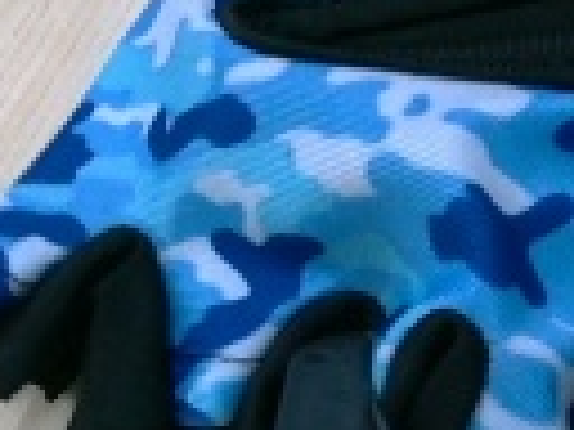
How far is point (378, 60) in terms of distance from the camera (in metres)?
0.09

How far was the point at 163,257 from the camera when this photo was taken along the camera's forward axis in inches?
3.88

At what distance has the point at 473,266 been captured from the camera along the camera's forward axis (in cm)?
8.7

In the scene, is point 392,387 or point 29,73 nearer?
point 392,387

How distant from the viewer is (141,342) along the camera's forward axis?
0.10 m

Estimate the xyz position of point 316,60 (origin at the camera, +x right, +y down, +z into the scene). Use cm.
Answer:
(0.3, -1.5, 9.7)

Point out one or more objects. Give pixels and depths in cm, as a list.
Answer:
- glove (432, 181): 8.5 cm

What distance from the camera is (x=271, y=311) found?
94 millimetres

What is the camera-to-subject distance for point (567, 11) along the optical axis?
0.330 feet

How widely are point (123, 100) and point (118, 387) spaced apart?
30 mm

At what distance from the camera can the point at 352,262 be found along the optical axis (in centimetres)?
9.2

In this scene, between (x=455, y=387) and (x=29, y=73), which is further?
(x=29, y=73)

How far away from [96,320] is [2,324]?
0.44 inches

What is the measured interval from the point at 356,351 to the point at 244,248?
0.01 metres

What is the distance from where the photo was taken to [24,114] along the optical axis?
0.522ft

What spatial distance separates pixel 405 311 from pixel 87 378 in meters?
0.03

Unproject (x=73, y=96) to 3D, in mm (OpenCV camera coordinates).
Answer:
(-32, -18, 159)
